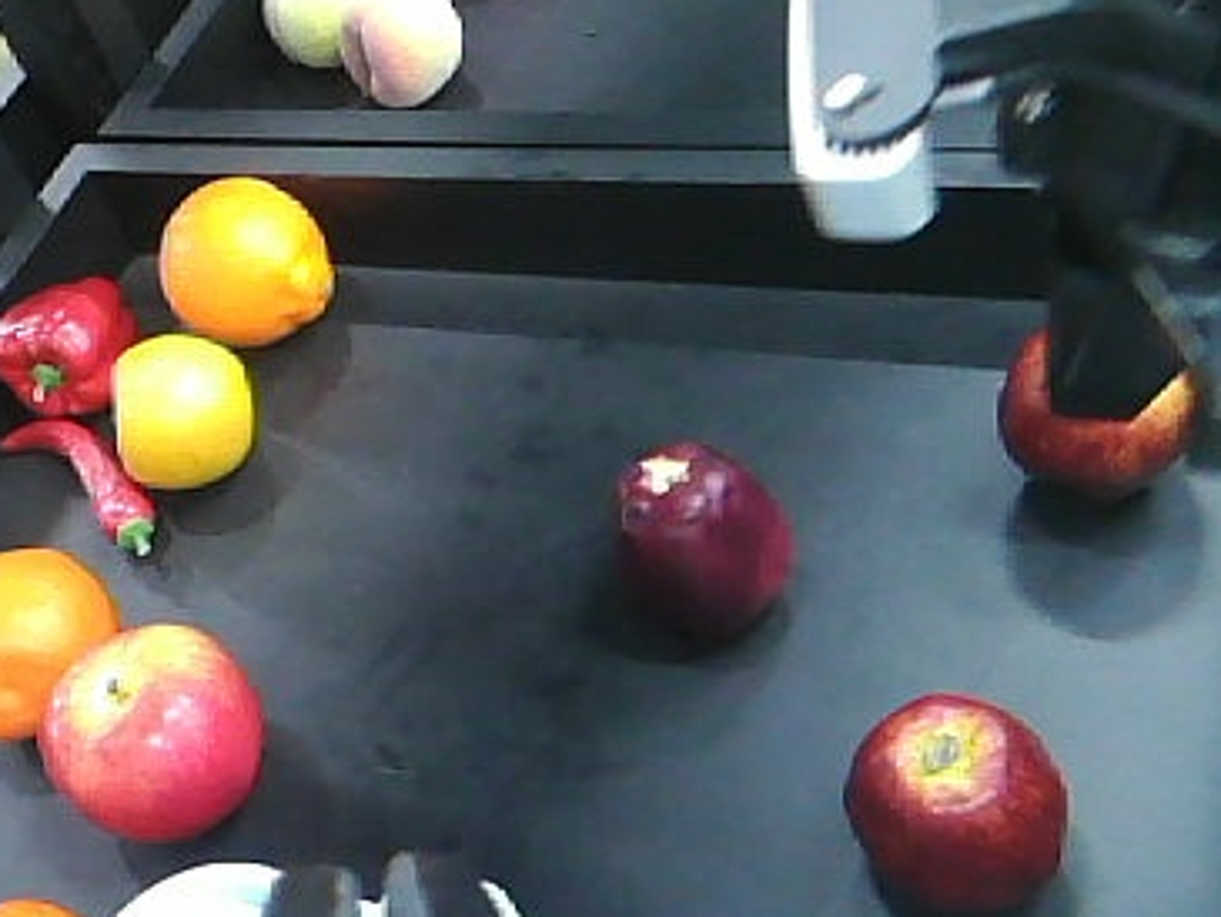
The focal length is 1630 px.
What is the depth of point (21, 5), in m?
1.025
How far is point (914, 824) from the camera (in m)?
0.570
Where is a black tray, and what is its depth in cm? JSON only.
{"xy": [536, 322], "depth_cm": 89.9}
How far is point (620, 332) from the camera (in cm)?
87.2
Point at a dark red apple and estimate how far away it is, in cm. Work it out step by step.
Location: (955, 784)
Endpoints: (955, 694), (955, 911)
Size in pixels = 911 − 694 = 217 px
True size ≈ 7.7 cm
Distance = focal length × true size / size in pixels = 1630 × 7.7 / 217 = 57.8 cm
